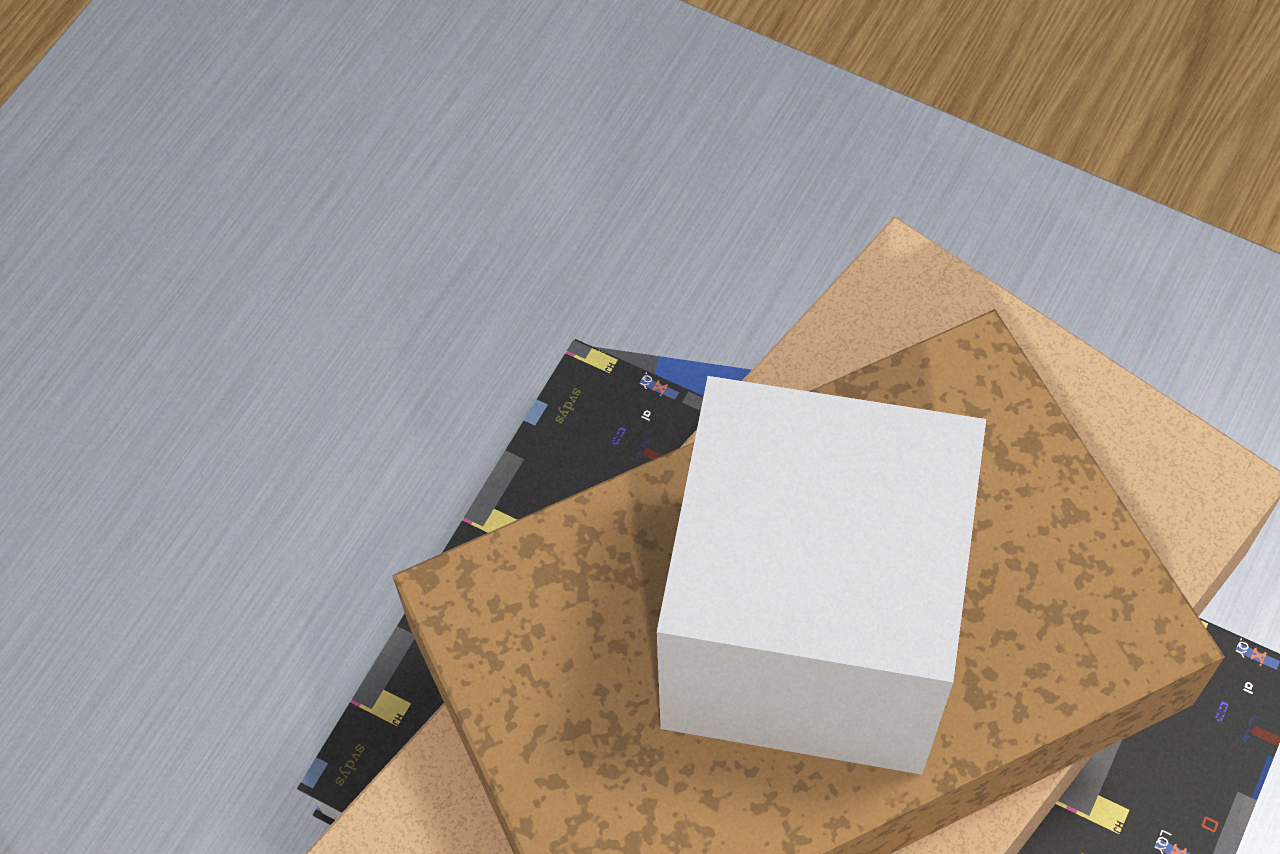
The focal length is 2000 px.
nearer the camera? pixel (1070,512) or the block located at (818,574)
A. the block located at (818,574)
B. pixel (1070,512)
A.
How far back from the lens is the box located at (1015,715)?
A. 62.9 centimetres
B. 39.8 centimetres
B.
How far from the camera would you say pixel (326,845) is?
A. 10.2 centimetres
B. 20.7 centimetres
C. 5.0 centimetres
D. 42.1 centimetres
D.
What's the z-distance of pixel (526,600) from the camera?
A. 24.8 centimetres
B. 41.2 centimetres
B.
Estimate the distance that separates the block located at (818,574) and the box located at (1015,715).
A. 3.1 centimetres
B. 0.7 centimetres
C. 6.8 centimetres
D. 1.4 centimetres
C.
